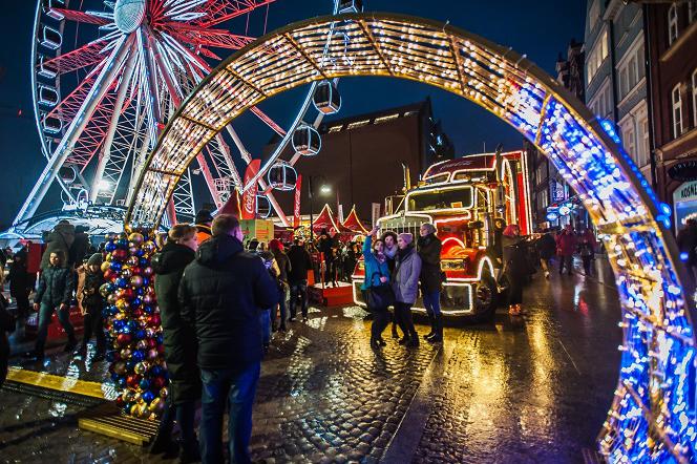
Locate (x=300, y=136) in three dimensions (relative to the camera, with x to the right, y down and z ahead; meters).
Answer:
(-1.77, -3.53, 16.06)

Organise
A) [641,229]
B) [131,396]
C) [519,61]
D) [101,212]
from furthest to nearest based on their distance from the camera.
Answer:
[101,212] → [131,396] → [519,61] → [641,229]

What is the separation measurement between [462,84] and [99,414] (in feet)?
15.6

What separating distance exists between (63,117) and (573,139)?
22.1 m

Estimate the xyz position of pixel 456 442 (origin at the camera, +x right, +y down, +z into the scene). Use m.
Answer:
(0.86, 1.68, 3.45)

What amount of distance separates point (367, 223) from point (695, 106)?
1045 inches

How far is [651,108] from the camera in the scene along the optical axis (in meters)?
17.1

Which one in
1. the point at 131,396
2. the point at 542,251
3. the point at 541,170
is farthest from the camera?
the point at 541,170

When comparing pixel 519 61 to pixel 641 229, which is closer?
pixel 641 229

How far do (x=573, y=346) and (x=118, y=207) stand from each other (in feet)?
72.4

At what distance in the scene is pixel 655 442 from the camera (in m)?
2.56

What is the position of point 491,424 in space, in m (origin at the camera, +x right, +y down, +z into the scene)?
(1.24, 1.67, 3.76)

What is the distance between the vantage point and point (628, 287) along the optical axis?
3102 mm

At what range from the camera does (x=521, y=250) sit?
8.81 metres

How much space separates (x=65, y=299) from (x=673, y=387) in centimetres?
713

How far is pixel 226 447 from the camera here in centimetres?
352

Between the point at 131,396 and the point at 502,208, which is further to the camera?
the point at 502,208

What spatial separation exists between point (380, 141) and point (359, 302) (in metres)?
37.8

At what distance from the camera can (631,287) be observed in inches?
120

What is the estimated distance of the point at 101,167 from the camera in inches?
771

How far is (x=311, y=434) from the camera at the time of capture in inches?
146

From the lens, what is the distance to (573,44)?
3572 cm

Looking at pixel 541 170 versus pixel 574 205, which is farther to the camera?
pixel 541 170
